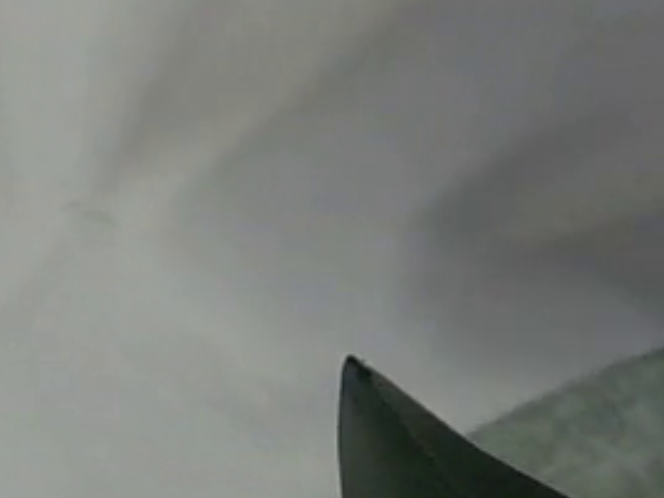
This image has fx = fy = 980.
please estimate depth for the surface at (x=164, y=78)
[mm] Roughly is fine. Don't use digits. -> One hundred sixty-nine millimetres.
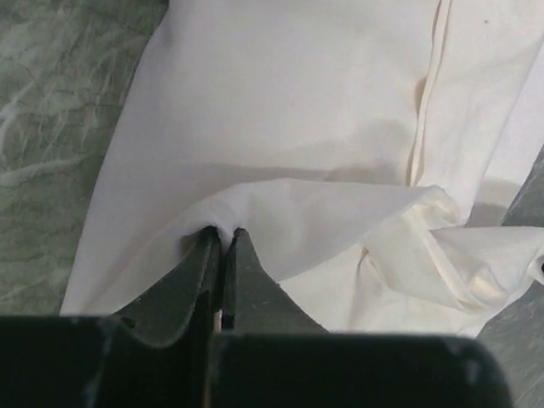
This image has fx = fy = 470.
please estimate depth for the surface at (x=237, y=11)
[mm] Roughly is fine. Don't use digits. -> One hundred fifty-seven millimetres.
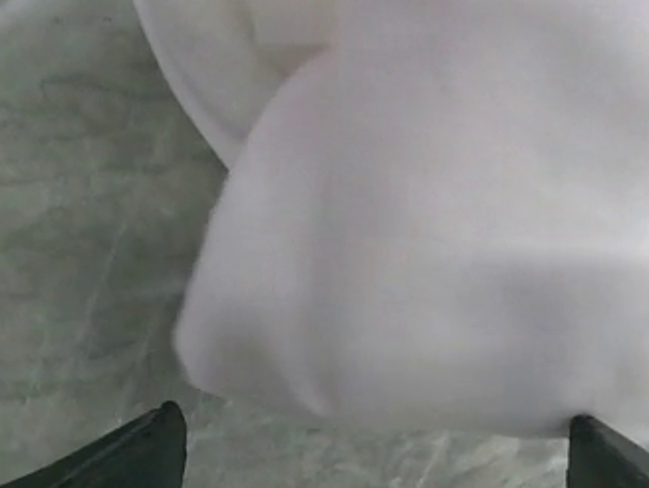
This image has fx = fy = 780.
please estimate depth for the surface at (x=389, y=280)
[mm] Roughly is fine. Don't use digits. -> One hundred forty-seven millimetres.
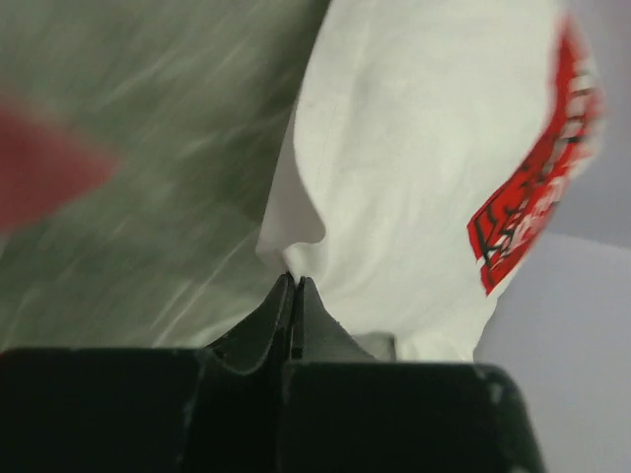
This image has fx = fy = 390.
please estimate depth for the surface at (x=581, y=281)
[mm] Roughly is fine. Don't use digits. -> Seven hundred ninety-nine millimetres.
